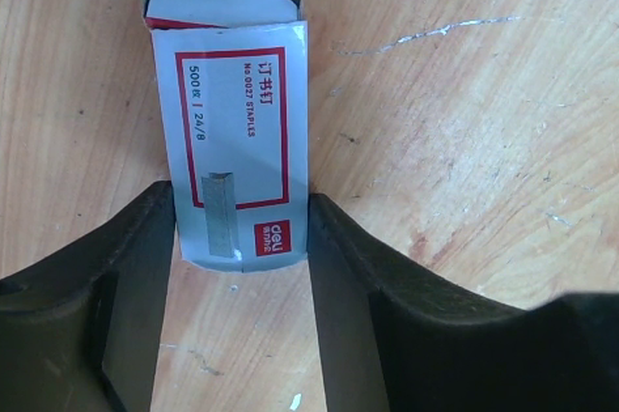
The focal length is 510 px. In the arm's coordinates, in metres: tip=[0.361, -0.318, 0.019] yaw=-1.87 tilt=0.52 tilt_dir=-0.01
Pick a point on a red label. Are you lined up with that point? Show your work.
Red label: pixel (274, 240)
Spot straight below the gripper: (239, 197)
Offset right in the picture ≈ 0.012 m
Offset up in the picture ≈ -0.007 m
Picture right, in the arm's axes = (cos(yaw), sin(yaw)) = (cos(-1.87), sin(-1.87)) = (-0.295, -0.956)
Picture up, in the arm's axes = (-sin(yaw), cos(yaw)) = (0.956, -0.295)
Move = offset right × picture right + offset up × picture up = 0.012 × (-0.295, -0.956) + (-0.007) × (0.956, -0.295) = (-0.010, -0.009) m
Goal = tip + move = (0.361, -0.318) + (-0.010, -0.009) = (0.351, -0.327) m
Distance to move = √((-0.010)² + (-0.009)²) = 0.013 m
Lined up (within 0.02 m)? 0.013 < 0.02, so yes
